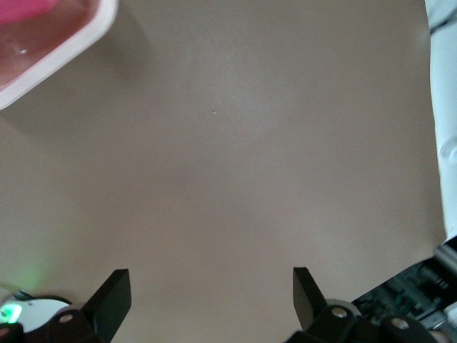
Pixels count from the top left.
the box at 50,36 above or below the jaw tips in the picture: above
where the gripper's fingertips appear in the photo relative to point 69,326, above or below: above
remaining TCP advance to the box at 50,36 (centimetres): 25.2
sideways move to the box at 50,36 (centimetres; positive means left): 24.0
